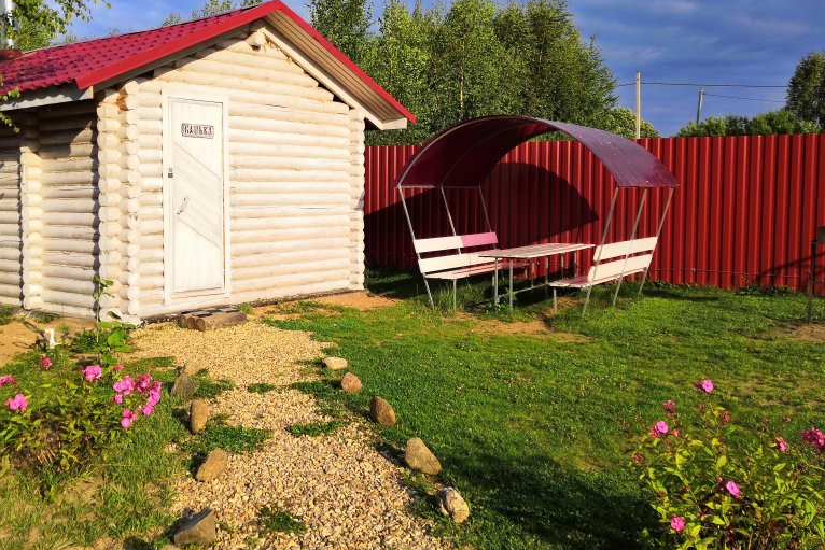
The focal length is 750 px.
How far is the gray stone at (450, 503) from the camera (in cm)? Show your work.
Edges: (438, 491), (467, 520)
True size: about 22.3 cm
Size in the image = sqrt((467 - 438)^2 + (520 - 491)^2) = 41 px
Distance from the camera = focal length * true size / size in the image = 750 * 22.3 / 41 = 407.9 cm
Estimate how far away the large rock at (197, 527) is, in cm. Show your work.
Edges: (173, 532), (216, 532)
True size: about 22.3 cm
Size in the image = 216 - 173 = 43 px
Distance from the camera = focal length * true size / size in the image = 750 * 22.3 / 43 = 389.0 cm
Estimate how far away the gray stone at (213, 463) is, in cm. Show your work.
Edges: (223, 449), (200, 482)
True size: about 24.9 cm
Size in the image = sqrt((223 - 200)^2 + (482 - 449)^2) = 40 px
Distance from the camera = focal length * true size / size in the image = 750 * 24.9 / 40 = 466.9 cm
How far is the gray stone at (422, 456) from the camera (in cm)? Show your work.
Edges: (407, 440), (437, 474)
True size: about 29.3 cm
Size in the image = sqrt((437 - 407)^2 + (474 - 440)^2) = 45 px
Distance from the camera = focal length * true size / size in the image = 750 * 29.3 / 45 = 488.3 cm
